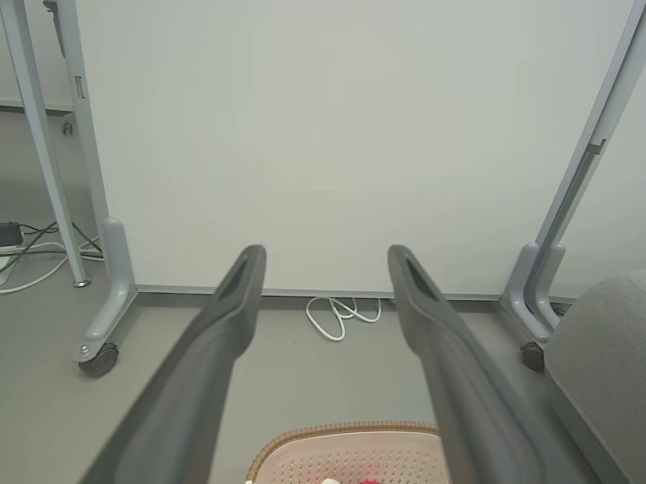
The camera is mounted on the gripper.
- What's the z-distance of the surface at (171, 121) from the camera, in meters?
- About 0.595 meters.
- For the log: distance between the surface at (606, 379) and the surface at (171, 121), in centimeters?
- About 83.5 centimeters.
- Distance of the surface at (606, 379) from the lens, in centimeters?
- About 47.4 centimeters.
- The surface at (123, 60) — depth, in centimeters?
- About 54.1 centimeters.
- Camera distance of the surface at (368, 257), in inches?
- About 30.2 inches.
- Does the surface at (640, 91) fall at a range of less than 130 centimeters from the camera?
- Yes.
